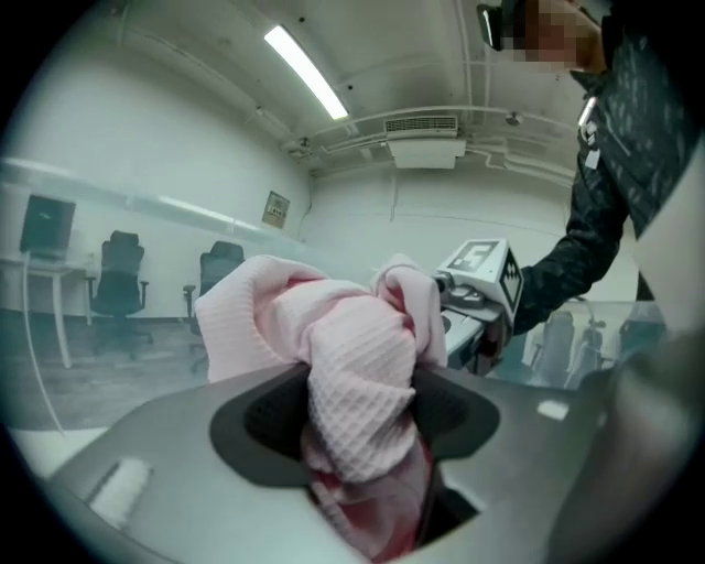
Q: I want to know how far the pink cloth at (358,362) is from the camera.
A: about 0.08m
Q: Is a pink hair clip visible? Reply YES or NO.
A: NO
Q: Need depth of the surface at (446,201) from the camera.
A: about 2.09m
